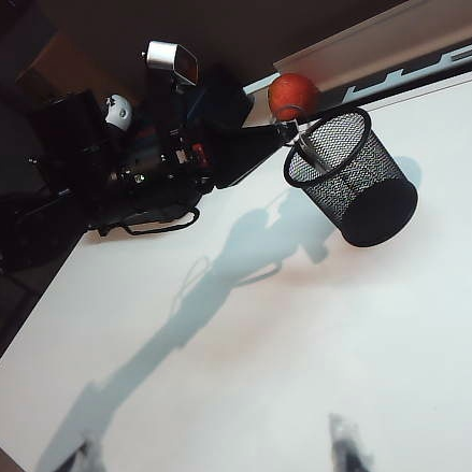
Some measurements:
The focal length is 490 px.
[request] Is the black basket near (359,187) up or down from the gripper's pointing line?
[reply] The gripper should go down.
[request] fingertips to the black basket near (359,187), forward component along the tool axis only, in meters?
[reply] I'd say 0.338 meters.
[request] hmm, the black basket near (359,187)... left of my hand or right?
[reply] Right!
